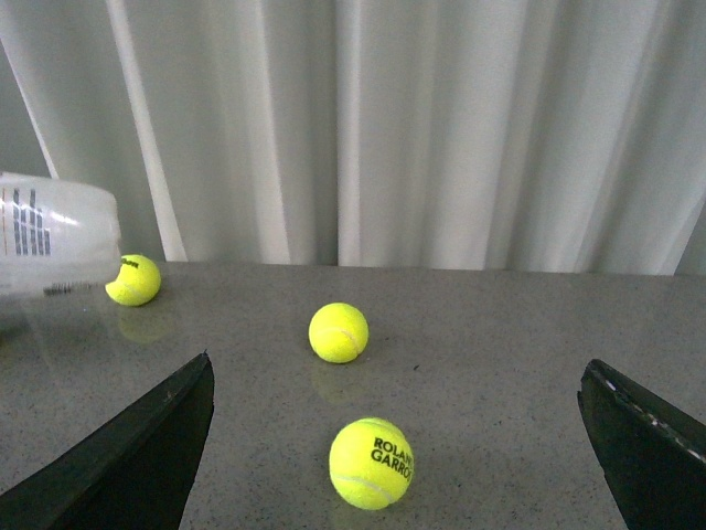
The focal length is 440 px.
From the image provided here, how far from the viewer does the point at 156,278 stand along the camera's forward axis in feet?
1.957

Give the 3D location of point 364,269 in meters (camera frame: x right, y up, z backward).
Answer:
(0.017, 0.001, -0.700)

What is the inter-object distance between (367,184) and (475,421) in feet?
1.151

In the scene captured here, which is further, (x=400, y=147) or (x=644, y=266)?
(x=644, y=266)

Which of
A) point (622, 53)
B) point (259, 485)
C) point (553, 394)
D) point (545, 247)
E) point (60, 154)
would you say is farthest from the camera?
point (545, 247)

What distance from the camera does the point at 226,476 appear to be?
1.246 feet

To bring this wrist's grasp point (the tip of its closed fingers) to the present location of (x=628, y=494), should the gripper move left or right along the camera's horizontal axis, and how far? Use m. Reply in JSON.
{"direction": "right", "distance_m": 0.045}

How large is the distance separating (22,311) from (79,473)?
0.666 m

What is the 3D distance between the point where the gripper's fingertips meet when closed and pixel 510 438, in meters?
0.374

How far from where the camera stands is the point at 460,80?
568mm

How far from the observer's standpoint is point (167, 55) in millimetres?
551

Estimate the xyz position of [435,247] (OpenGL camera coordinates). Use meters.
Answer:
(0.131, 0.036, -0.708)

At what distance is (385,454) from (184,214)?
49.4 centimetres

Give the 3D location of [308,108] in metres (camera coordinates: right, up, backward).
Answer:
(-0.062, 0.221, -0.599)

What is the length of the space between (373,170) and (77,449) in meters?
0.585

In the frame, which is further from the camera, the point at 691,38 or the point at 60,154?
the point at 60,154

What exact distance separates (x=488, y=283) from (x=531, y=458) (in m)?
0.313

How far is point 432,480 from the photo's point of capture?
14.87 inches

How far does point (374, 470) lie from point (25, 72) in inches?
24.96

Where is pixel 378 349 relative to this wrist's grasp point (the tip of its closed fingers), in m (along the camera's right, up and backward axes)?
(0.023, -0.073, -0.428)

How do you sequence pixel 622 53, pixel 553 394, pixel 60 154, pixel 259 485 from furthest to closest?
1. pixel 60 154
2. pixel 622 53
3. pixel 553 394
4. pixel 259 485

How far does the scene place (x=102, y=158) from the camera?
2.139 ft

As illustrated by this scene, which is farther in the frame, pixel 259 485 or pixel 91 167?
pixel 91 167

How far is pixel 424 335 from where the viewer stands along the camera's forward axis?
556mm

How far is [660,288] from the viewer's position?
65.9 centimetres

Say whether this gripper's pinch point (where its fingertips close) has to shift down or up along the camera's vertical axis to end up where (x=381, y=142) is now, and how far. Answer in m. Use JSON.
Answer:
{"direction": "up", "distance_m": 0.198}

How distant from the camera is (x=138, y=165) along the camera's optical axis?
0.662 metres
